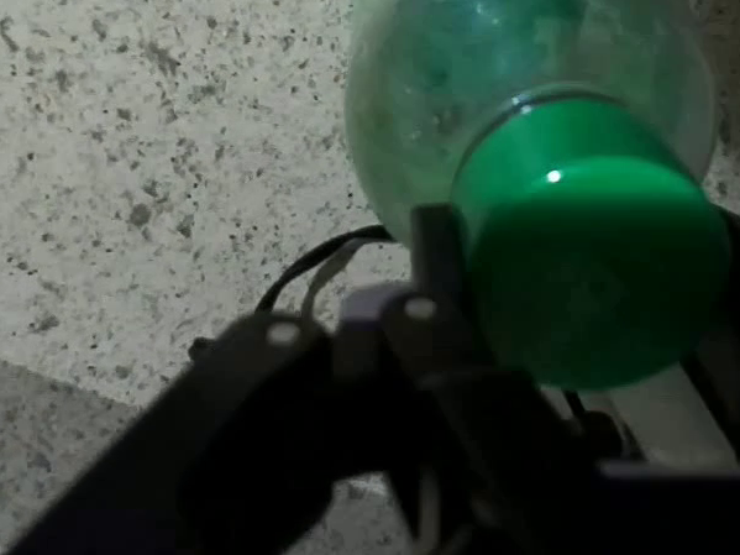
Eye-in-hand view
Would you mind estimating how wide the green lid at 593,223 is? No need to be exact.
39mm

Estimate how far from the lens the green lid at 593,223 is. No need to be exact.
137mm

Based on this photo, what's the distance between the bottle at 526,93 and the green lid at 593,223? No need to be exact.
39mm

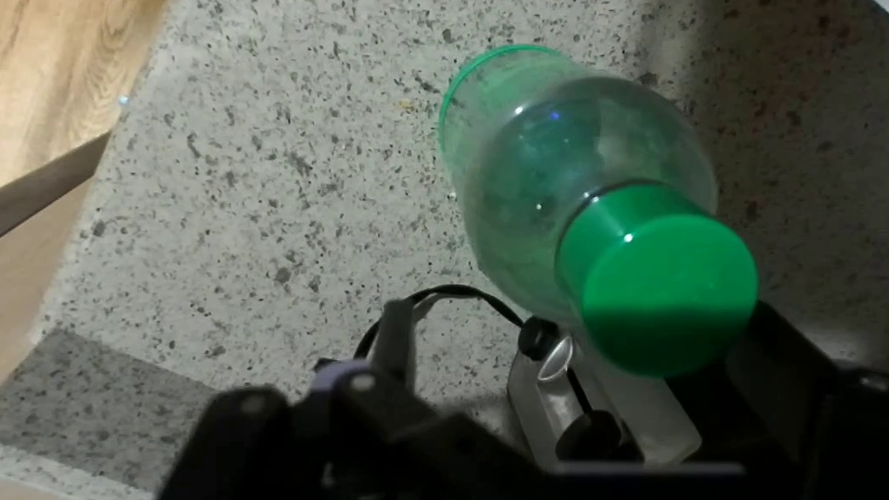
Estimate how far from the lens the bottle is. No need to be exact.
165mm

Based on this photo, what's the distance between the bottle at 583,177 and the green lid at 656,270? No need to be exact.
36mm

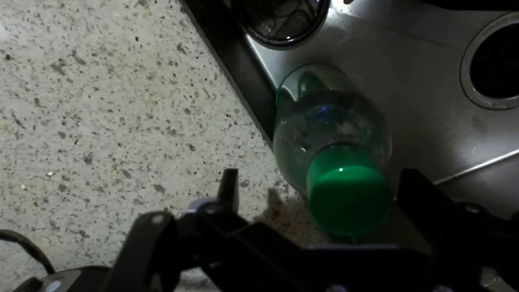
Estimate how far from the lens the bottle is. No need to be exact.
178mm

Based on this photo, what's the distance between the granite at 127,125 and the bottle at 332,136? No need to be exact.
174mm

